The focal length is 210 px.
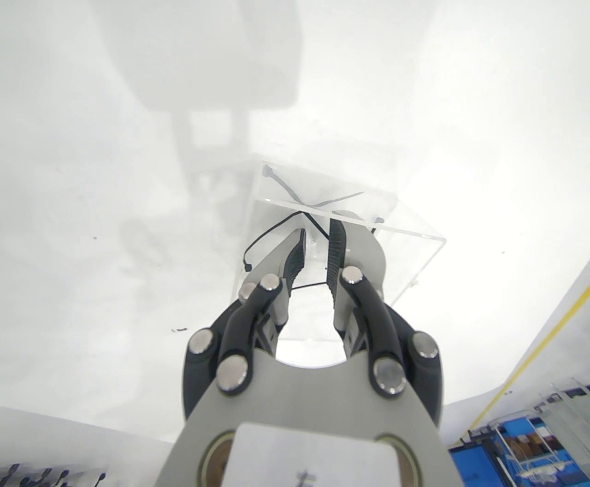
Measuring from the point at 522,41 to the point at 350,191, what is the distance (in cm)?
10.4

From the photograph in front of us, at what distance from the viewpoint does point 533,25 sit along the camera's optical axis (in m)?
0.09

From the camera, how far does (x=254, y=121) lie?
0.324 feet

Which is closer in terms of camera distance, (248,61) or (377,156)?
(248,61)

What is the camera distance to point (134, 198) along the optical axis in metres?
0.11

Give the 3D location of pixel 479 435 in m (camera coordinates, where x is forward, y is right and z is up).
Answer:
(4.100, 3.330, -4.155)

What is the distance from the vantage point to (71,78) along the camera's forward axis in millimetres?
81

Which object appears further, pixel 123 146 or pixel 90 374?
pixel 90 374

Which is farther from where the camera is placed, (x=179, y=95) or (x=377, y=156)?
(x=377, y=156)

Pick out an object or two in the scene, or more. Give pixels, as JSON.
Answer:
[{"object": "curved black zip tie", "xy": [265, 233]}, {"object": "clear plastic box", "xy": [406, 230]}]

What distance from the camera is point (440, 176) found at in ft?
0.43

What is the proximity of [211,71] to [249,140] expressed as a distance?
0.03m

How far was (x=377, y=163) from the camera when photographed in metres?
0.12

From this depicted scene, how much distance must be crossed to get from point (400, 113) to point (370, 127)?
1.6cm

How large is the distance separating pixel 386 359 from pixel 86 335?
0.23 meters

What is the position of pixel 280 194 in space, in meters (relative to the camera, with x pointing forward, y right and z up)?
(0.121, -0.019, 0.019)

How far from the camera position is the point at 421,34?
90 millimetres

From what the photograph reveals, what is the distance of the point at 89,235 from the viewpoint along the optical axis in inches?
4.63
